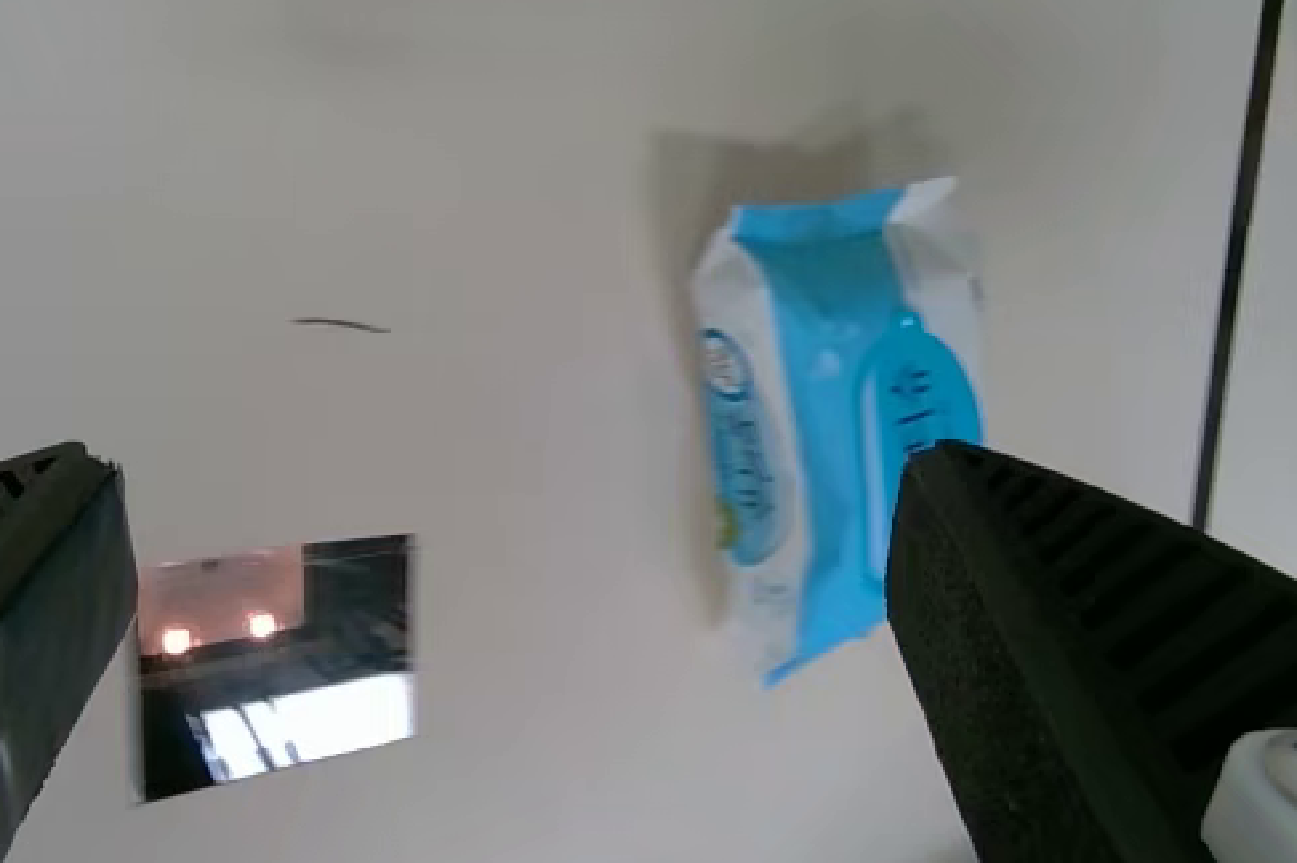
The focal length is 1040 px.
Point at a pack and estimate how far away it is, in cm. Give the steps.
Location: (837, 427)
Opposite edges: (710, 451), (982, 413)
Size in the image = √((982 - 710)² + (451 - 413)²) = 275 px
Actual size ≈ 7.6 cm
Distance from the camera = focal length · actual size / size in the image = 1040 · 7.6 / 275 = 28.7 cm
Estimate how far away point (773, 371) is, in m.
0.273
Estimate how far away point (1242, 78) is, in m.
0.433
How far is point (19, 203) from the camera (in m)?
0.214
